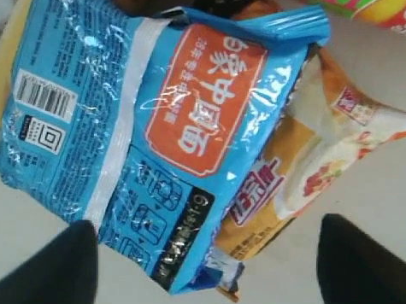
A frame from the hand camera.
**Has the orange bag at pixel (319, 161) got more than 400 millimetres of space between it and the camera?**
no

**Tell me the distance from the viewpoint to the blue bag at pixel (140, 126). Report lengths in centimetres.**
19.3 centimetres

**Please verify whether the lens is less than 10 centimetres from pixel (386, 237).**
no

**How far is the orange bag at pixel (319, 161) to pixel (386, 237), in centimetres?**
10.0 centimetres

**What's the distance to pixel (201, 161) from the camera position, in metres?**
0.185 metres

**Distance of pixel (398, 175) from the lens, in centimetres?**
25.1 centimetres

